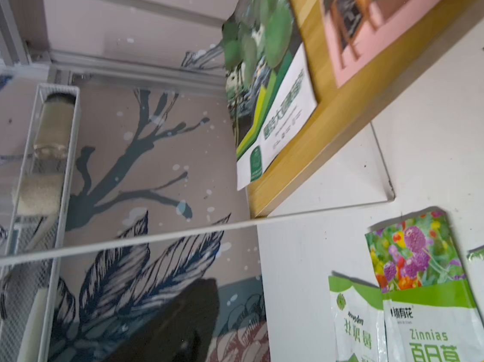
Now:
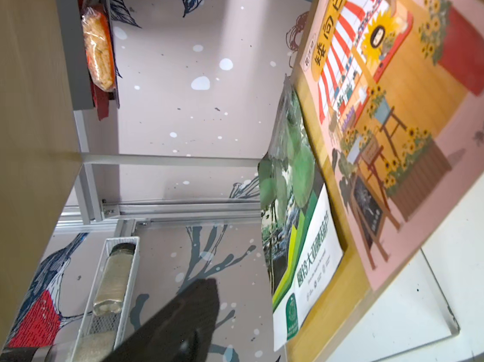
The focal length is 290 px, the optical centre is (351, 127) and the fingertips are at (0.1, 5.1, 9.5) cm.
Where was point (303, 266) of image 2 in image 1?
[270, 122]
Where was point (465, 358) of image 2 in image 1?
[394, 216]
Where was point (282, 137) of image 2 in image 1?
out of view
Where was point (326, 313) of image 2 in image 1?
[293, 158]
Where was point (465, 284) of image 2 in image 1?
[407, 161]
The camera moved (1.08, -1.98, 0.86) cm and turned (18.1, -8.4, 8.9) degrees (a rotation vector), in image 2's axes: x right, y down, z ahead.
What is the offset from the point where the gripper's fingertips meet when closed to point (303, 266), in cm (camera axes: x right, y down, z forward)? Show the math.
In image 1: (270, 122)
Lens distortion: small, but non-square pixels can throw off triangulation
Depth by eye ≈ 20.1 cm
Right of the camera ≈ -3.4 cm
Down from the camera ≈ 9.0 cm
From the fingertips = (right, down, depth) − fingertips = (-3.4, 9.0, 20.1) − (0.1, 5.1, 9.5) = (-3.5, 3.9, 10.6) cm
Between the fingers? no
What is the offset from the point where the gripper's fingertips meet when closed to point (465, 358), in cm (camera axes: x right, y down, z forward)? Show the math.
In image 1: (394, 216)
Lens distortion: small, but non-square pixels can throw off triangulation
Depth by eye ≈ 26.9 cm
Right of the camera ≈ 10.5 cm
Down from the camera ≈ 20.1 cm
From the fingertips = (right, down, depth) − fingertips = (10.5, 20.1, 26.9) − (0.1, 5.1, 9.5) = (10.4, 15.0, 17.4) cm
Between the fingers? no
